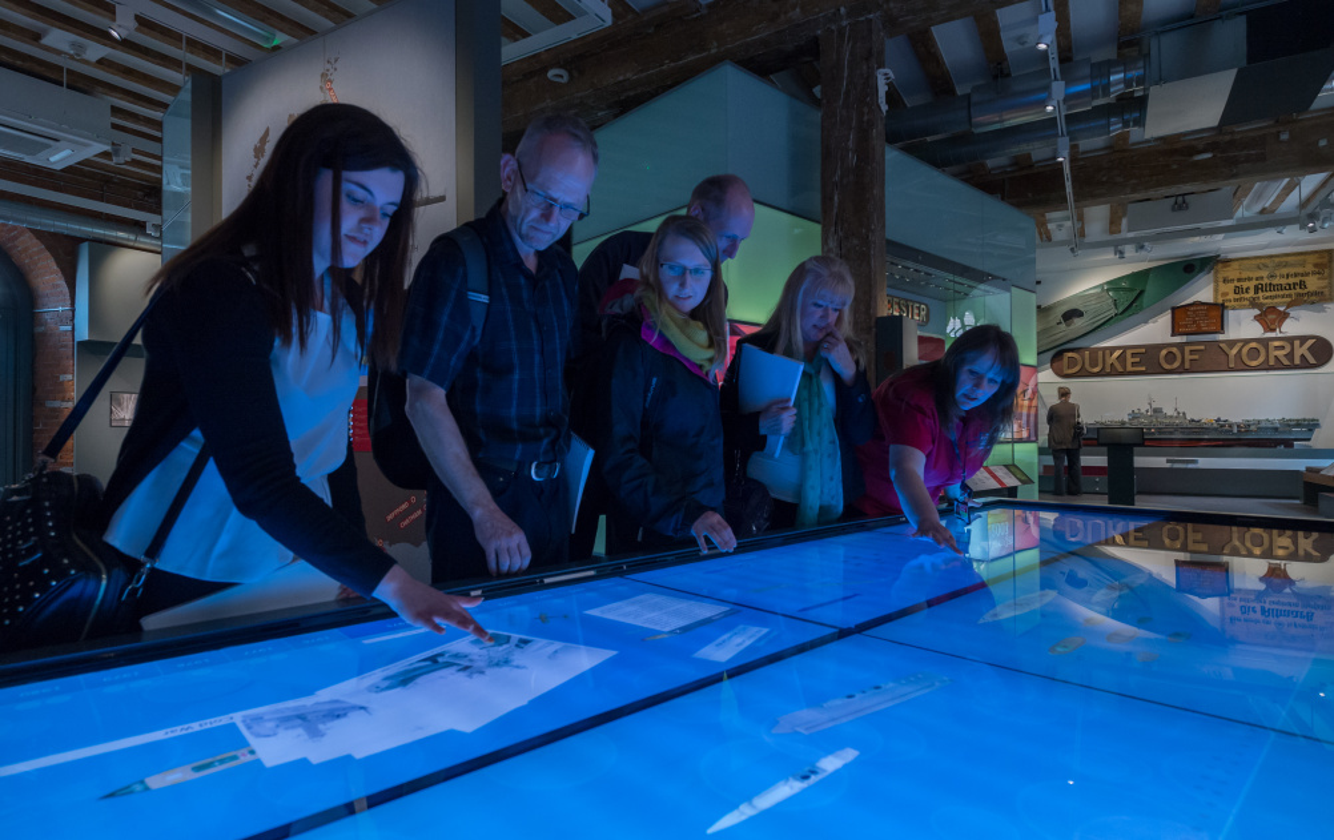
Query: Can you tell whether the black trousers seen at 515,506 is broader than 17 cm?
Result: Yes.
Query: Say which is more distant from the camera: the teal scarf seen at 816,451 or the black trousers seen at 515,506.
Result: The teal scarf.
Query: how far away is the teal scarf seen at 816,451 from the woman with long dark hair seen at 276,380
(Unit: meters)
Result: 1.513 m.
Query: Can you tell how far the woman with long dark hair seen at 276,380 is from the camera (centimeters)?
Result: 143.7 cm.
